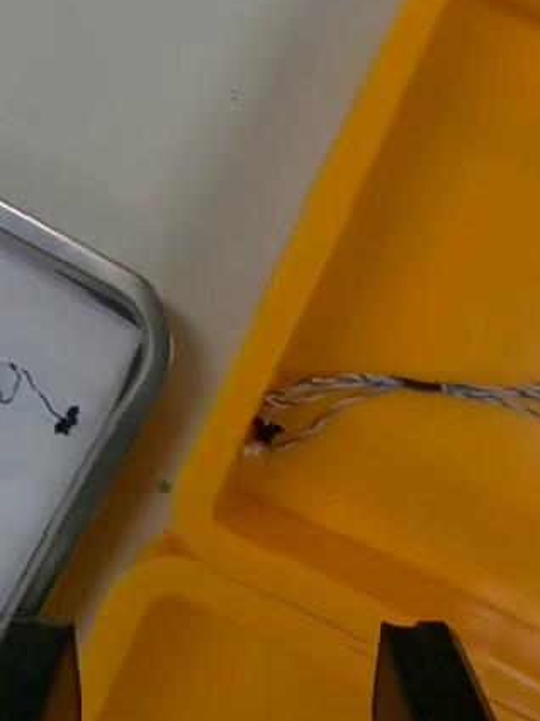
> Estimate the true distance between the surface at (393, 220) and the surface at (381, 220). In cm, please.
0.6cm.
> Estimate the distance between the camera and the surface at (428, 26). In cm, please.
25.4cm.
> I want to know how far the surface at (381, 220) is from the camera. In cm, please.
32.1cm.
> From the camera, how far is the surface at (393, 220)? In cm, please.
32.1cm.
